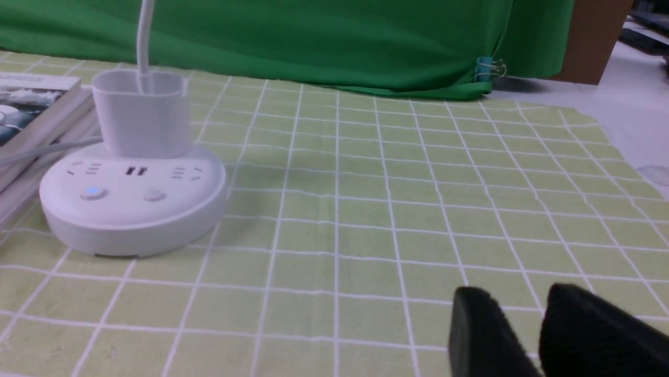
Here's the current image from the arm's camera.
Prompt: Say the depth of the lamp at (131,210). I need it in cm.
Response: Approx. 33.6cm

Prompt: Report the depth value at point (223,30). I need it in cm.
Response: Approx. 62.0cm

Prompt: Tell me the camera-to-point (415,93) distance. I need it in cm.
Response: Approx. 64.8cm

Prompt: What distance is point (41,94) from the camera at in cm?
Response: Approx. 45.3cm

